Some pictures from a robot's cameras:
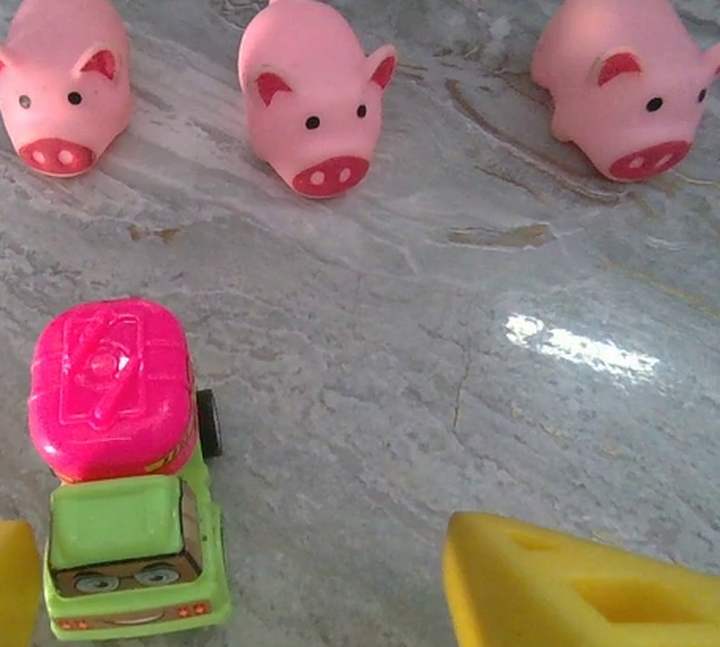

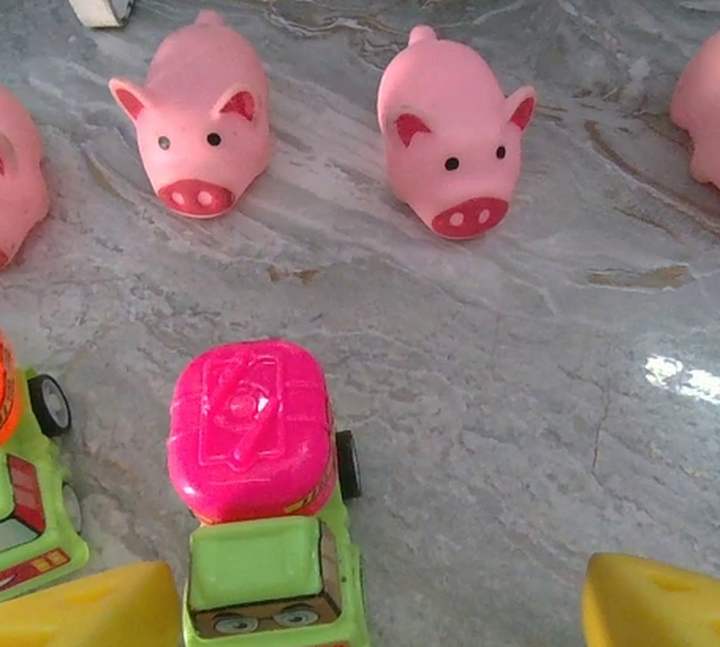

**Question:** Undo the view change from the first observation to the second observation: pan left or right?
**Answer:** right

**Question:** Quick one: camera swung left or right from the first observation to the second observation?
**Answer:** left

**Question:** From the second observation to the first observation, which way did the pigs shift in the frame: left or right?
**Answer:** left

